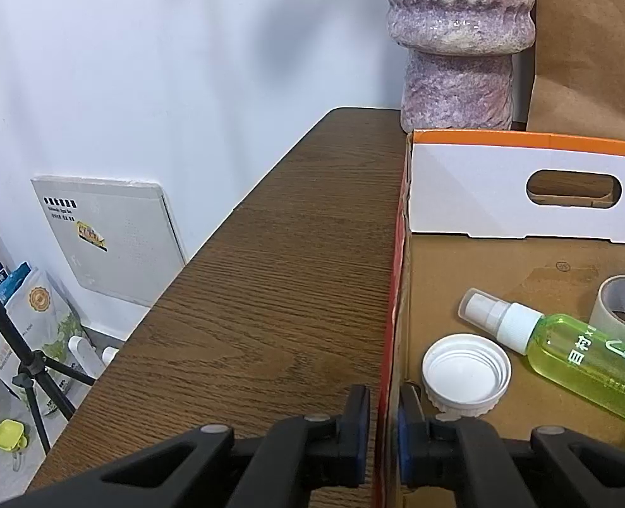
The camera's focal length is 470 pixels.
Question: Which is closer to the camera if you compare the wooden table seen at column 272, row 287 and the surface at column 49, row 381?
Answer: wooden table seen at column 272, row 287

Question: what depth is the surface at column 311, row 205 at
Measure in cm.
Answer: 37.0

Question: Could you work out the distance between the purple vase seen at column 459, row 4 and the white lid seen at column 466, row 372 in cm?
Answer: 28.1

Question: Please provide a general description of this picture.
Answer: A black gripper is positioned over the edge of an open cardboard box containing several items on a brown tabletop beside a pale wall.

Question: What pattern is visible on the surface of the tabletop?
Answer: A dark brown wood grain

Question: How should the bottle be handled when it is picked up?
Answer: Grip it gently around its body and avoid pressing on the top.

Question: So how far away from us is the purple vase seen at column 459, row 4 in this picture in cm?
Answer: 32.1

